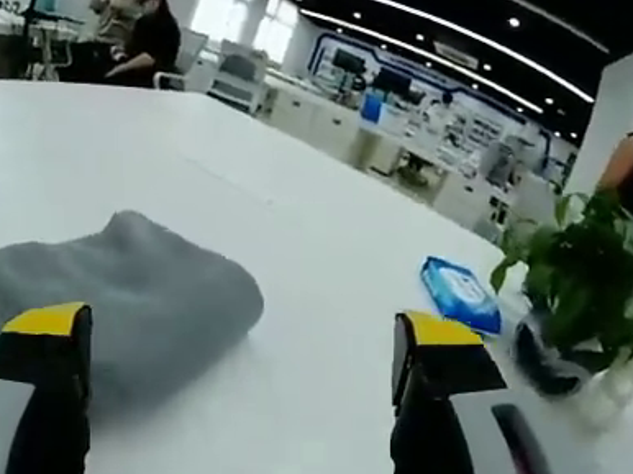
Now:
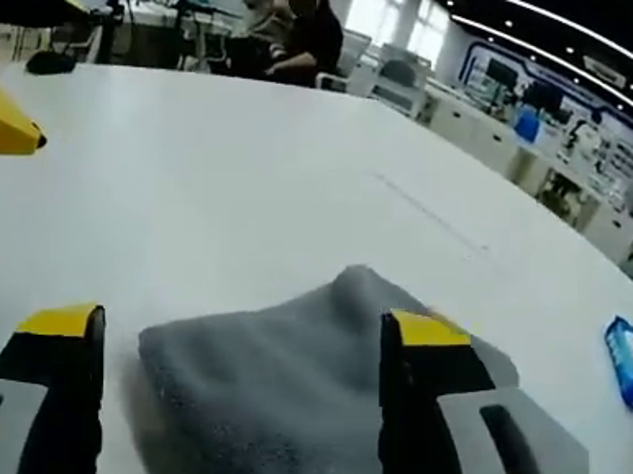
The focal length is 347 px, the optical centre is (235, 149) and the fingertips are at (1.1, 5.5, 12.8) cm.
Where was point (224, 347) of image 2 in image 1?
[33, 261]
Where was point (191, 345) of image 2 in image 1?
[13, 261]
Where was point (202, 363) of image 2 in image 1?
[19, 270]
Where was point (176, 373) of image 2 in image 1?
[3, 276]
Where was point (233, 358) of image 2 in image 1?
[38, 267]
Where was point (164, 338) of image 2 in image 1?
out of view
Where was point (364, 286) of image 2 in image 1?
[130, 223]
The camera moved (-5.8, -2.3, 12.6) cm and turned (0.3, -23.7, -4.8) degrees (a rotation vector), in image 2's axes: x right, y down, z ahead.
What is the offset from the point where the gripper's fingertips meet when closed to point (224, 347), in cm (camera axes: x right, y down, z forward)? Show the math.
Match in image 1: (33, 261)
Lens distortion: large, but it has little effect on this depth
Corrected for the turn = (33, 261) rotated by (-0.3, 23.7, 4.8) degrees = (188, 238)
Disparity in y = 238 - 347 = -109 px
Pixels from centre = 238 - 149 = 89 px
Depth = (focal length × move down - pixels from centre × move ahead) / disparity = (347 × (-2.3) - 89 × 12.6) / (-109) = (-798.1 - 1121.4) / (-109) = -1919.5 / (-109) = 17.6 cm
Right of the camera ≈ -0.6 cm
Down from the camera ≈ 11.3 cm
Offset = (right, down, depth) - fingertips = (-0.6, 11.3, 17.6) - (1.1, 5.5, 12.8) = (-1.7, 5.8, 4.8) cm
Between the fingers? no
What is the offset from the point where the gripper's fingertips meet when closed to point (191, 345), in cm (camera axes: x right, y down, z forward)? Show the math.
Match in image 1: (13, 261)
Lens distortion: large, but it has little effect on this depth
Corrected for the turn = (13, 261) rotated by (-0.3, 23.7, 4.8) degrees = (173, 235)
Disparity in y = 235 - 345 = -110 px
Pixels from centre = 235 - 149 = 86 px
Depth = (focal length × move down - pixels from centre × move ahead) / disparity = (347 × (-2.3) - 86 × 12.6) / (-110) = (-798.1 - 1083.6) / (-110) = -1881.7 / (-110) = 17.1 cm
Right of the camera ≈ -2.5 cm
Down from the camera ≈ 10.9 cm
Offset = (right, down, depth) - fingertips = (-2.5, 10.9, 17.1) - (1.1, 5.5, 12.8) = (-3.6, 5.4, 4.3) cm
Between the fingers? no
